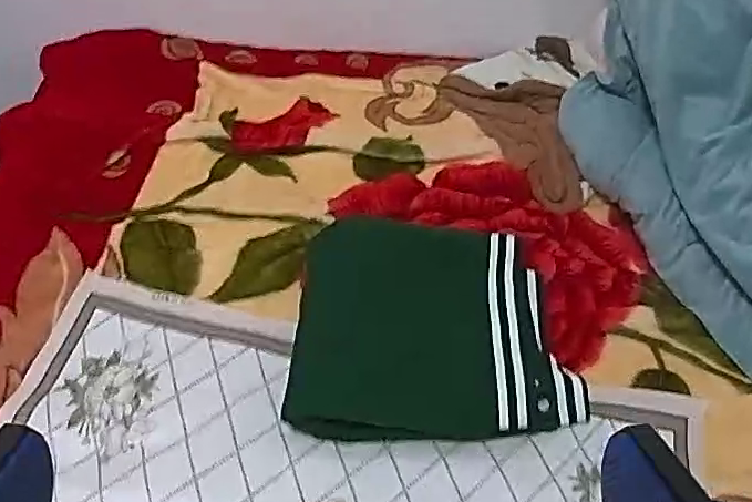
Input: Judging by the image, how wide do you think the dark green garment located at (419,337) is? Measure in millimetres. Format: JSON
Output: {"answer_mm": 299}
